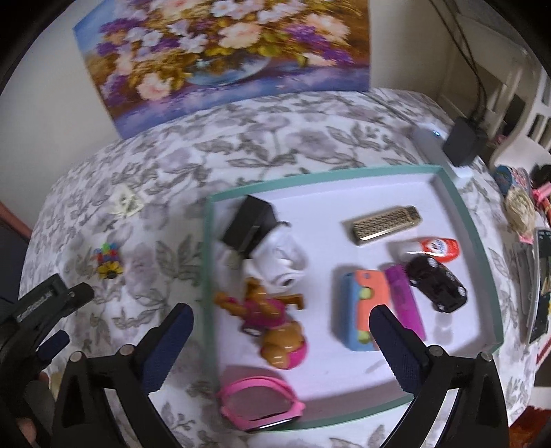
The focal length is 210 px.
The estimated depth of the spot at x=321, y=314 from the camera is 7 in.
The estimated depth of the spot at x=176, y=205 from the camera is 10 in.
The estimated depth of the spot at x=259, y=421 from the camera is 5 in.
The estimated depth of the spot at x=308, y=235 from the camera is 8 in.
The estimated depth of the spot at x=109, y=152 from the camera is 15 in.
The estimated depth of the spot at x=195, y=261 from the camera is 9 in.
